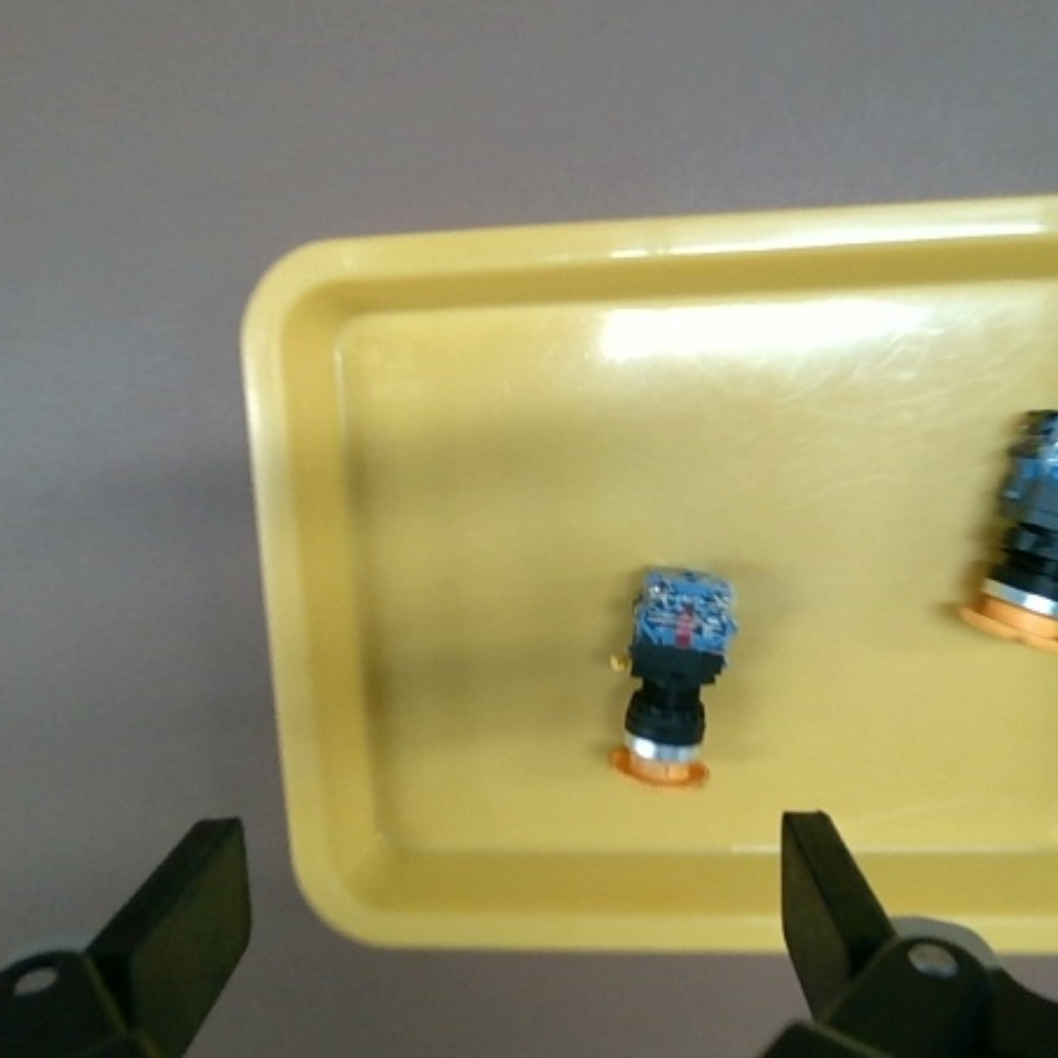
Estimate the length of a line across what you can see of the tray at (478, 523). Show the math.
Physical span ≈ 26.3 cm
Opposite edges: (744, 216), (744, 951)
Span in the image = 951 - 216 = 735 px
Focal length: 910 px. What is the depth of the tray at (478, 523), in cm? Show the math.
Depth = focal length · physical span / span in the image = 910 · 26.3 / 735 = 32.6 cm
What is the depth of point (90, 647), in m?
0.369
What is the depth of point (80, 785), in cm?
37.9
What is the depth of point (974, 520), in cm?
32.9
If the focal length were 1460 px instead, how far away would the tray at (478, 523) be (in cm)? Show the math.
Depth = focal length · physical span / span in the image = 1460 · 26.3 / 735 = 52.2 cm
